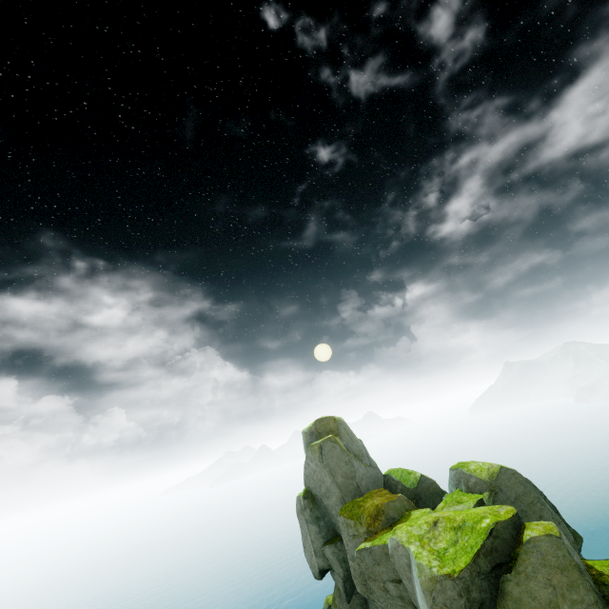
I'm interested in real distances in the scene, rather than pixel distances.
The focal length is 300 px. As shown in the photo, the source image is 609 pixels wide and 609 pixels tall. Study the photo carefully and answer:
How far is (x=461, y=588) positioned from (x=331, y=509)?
7.24 m

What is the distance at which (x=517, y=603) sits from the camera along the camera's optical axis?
644cm

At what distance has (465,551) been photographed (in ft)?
23.7

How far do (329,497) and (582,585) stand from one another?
8.73 meters

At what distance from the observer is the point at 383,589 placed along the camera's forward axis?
9055mm

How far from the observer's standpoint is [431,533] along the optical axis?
323 inches

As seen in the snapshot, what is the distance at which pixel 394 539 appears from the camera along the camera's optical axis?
829 centimetres

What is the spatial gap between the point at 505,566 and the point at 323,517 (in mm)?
8090

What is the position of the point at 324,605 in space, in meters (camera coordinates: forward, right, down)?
(13.42, 0.90, 13.28)

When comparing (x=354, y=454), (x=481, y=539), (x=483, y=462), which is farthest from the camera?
(x=354, y=454)

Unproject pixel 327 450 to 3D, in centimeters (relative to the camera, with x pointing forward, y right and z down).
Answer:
(1386, 106, 665)

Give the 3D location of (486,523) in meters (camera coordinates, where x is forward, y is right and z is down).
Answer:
(7.54, 4.51, 5.43)

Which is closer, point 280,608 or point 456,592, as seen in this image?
point 456,592

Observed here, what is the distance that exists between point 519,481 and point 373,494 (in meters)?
5.42

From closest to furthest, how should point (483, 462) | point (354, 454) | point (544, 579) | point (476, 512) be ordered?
point (544, 579) → point (476, 512) → point (483, 462) → point (354, 454)

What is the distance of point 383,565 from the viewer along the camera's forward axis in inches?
352

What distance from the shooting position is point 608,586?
6340 mm

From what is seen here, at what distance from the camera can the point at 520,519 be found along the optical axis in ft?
25.4

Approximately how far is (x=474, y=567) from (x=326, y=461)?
741 centimetres

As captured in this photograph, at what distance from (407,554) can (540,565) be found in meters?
2.84

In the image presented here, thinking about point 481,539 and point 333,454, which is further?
point 333,454

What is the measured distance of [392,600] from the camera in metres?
8.84

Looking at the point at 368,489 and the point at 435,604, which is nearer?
the point at 435,604
